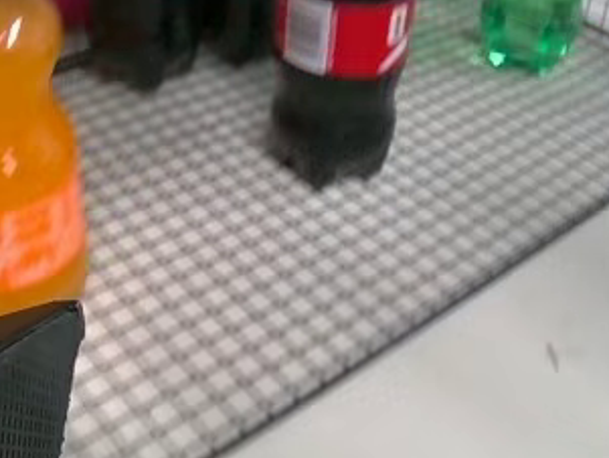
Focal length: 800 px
Q: distance between the spot at pixel 383,309 and the spot at pixel 470,390 in millimetres? Roughly is fine.
=> Just about 48 millimeters.
camera to the spot at pixel 470,390 distance pls
Give it in millimetres. Roughly is fine.
=> Close to 290 millimeters.
Depth estimate for the spot at pixel 146,286, please. Give it in millimetres. Roughly is fine.
=> It's 316 millimeters away.
Which one is less deep in the scene, the spot at pixel 531,394 or the spot at pixel 134,43?
=> I'd say the spot at pixel 531,394.
I'd like to know the distance between the spot at pixel 134,43 and the spot at pixel 531,394. Give it in millimetres. Roughly is fine.
=> I'd say 247 millimeters.
Let me know whether the spot at pixel 480,365 is farther from the camera than 500 millimeters. Yes or no?
=> no
